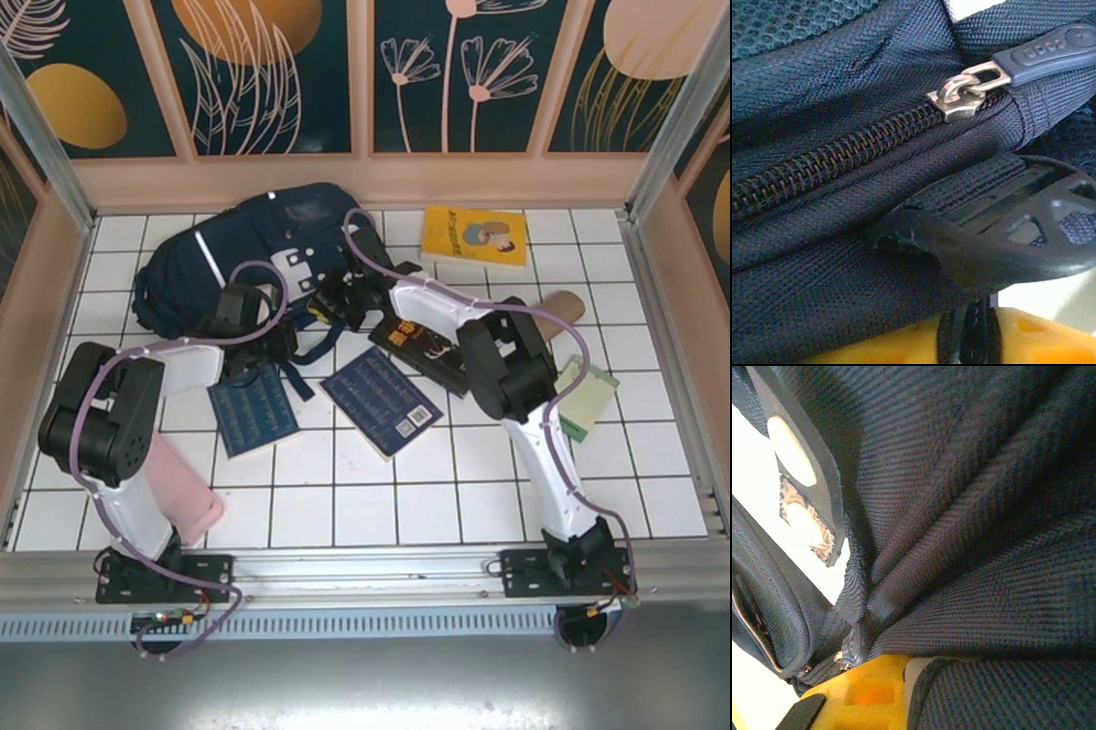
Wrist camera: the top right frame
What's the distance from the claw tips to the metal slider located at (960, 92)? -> Distance is 2.2 inches.
